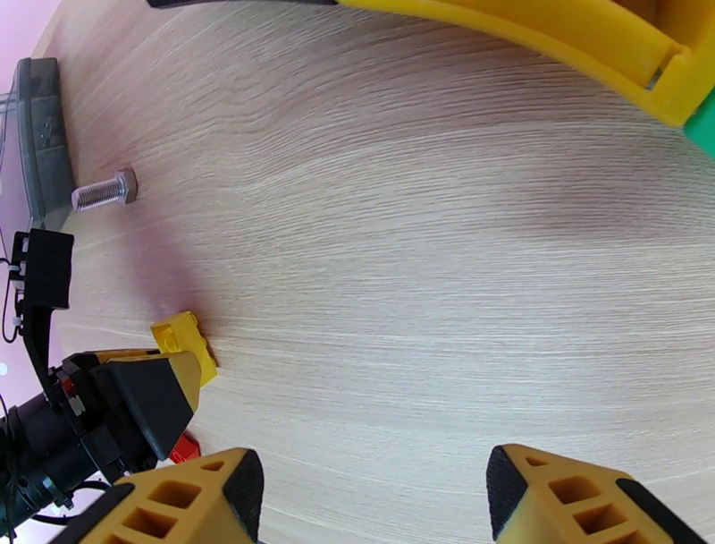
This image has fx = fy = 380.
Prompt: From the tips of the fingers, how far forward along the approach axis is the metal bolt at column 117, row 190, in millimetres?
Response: Roughly 155 millimetres.

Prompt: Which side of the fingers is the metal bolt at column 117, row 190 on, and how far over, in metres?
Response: Approximately 0.174 metres left.

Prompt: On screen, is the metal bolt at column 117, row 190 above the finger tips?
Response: Yes.

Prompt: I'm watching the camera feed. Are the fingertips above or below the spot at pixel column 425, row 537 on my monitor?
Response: In the photo, the fingertips are above the spot at pixel column 425, row 537.

